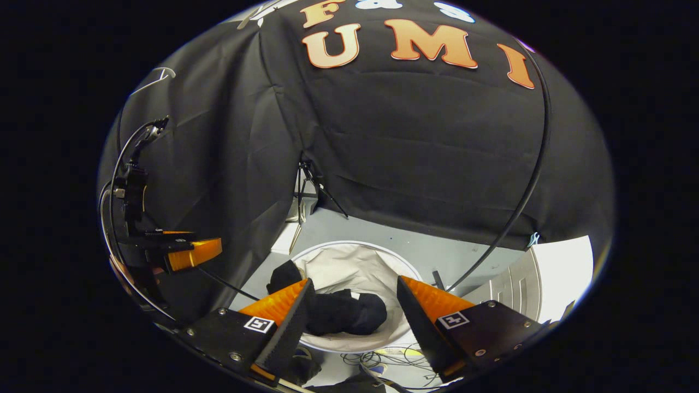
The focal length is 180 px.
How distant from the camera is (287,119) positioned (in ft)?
2.884

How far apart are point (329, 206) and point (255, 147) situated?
0.679 m

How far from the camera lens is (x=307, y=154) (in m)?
1.018

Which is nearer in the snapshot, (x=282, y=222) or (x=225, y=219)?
(x=225, y=219)

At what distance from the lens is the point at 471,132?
1.905 ft

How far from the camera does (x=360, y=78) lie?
0.616 meters

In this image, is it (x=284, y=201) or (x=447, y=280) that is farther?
(x=284, y=201)

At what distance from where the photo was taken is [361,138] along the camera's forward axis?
2.728ft

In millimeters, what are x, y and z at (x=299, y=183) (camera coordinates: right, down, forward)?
(-320, -124, 1056)

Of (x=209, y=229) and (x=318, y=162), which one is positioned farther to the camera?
(x=318, y=162)

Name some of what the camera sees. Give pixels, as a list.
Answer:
- black garment (341,312)
- round white laundry hamper (357,248)
- thin black cable (529,189)

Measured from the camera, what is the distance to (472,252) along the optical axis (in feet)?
3.007

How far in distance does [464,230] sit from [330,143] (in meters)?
1.027

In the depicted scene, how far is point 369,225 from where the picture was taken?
1.163 meters

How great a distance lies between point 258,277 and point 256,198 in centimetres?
60.3

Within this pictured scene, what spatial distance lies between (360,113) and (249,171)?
67.3cm

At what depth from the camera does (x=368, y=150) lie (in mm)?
861

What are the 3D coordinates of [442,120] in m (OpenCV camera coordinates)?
(0.396, -0.393, 0.607)
